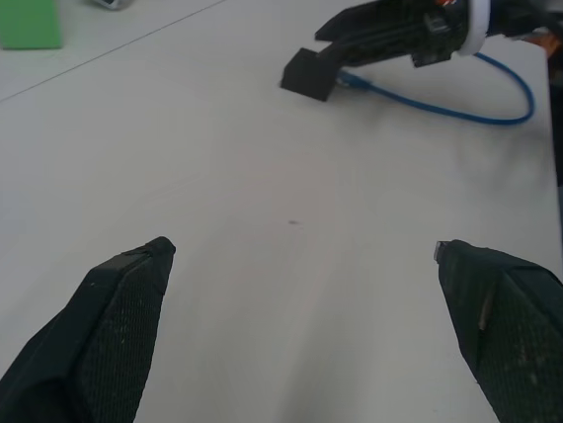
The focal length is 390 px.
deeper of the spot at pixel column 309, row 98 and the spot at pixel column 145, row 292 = the spot at pixel column 309, row 98
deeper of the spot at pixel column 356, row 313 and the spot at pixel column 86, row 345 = the spot at pixel column 356, row 313
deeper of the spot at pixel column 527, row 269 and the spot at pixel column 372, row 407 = the spot at pixel column 372, row 407
